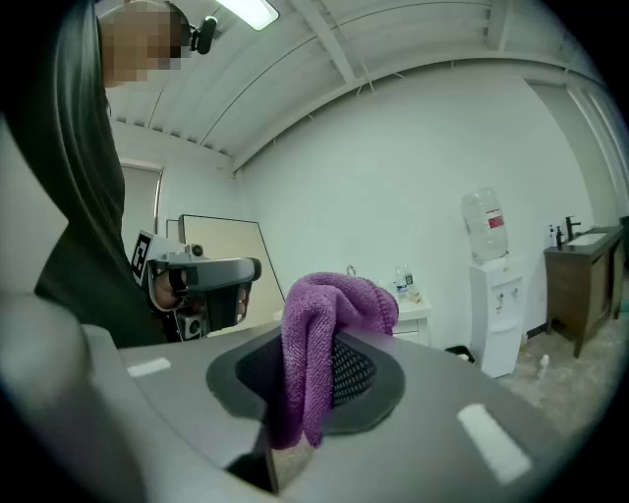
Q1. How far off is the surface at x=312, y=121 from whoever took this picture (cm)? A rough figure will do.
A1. around 145 centimetres

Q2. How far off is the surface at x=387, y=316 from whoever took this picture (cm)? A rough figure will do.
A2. around 9 centimetres

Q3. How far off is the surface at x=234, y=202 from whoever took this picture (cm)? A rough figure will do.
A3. around 190 centimetres

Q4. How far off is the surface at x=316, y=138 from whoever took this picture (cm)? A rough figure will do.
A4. around 143 centimetres

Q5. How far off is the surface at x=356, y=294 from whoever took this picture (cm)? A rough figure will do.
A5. around 9 centimetres

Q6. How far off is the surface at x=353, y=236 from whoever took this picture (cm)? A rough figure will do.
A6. around 129 centimetres

